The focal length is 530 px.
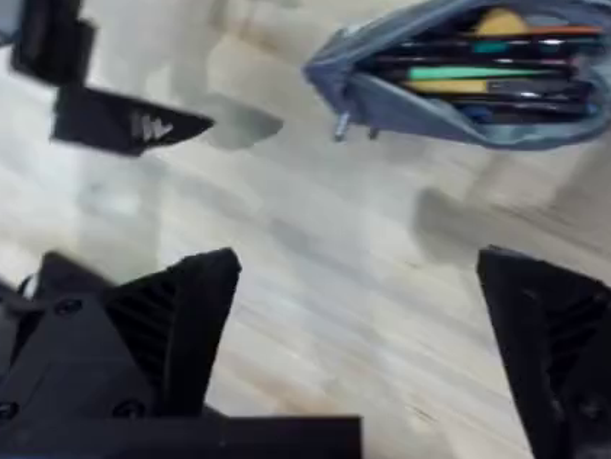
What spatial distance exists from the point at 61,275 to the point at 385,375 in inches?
14.88

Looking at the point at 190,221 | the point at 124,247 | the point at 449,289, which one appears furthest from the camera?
the point at 124,247

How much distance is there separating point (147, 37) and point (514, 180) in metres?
0.38

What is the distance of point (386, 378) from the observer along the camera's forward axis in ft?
1.62

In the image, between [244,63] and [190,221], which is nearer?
[244,63]

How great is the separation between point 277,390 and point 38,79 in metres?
0.35

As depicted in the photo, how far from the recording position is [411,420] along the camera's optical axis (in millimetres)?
490

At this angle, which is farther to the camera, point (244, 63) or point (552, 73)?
point (244, 63)

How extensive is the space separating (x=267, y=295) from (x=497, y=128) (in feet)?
0.89

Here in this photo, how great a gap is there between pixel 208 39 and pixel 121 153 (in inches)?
7.35

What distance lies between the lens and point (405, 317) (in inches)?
18.71

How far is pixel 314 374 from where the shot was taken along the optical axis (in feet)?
1.71

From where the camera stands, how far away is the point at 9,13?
1.094ft

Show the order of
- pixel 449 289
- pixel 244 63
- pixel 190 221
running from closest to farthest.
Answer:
pixel 449 289 → pixel 244 63 → pixel 190 221

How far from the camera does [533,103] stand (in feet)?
1.21

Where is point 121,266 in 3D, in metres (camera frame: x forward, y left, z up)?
(0.593, 0.197, -0.040)

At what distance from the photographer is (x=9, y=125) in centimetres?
62.2

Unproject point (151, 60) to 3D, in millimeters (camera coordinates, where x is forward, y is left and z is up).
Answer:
(537, 150, 167)

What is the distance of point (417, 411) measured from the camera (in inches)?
19.14

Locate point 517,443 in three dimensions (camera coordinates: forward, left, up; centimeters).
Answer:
(45.5, -18.7, -18.9)

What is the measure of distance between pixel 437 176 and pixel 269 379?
266 millimetres

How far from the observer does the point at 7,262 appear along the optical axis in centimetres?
65.7

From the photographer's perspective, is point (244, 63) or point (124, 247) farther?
point (124, 247)
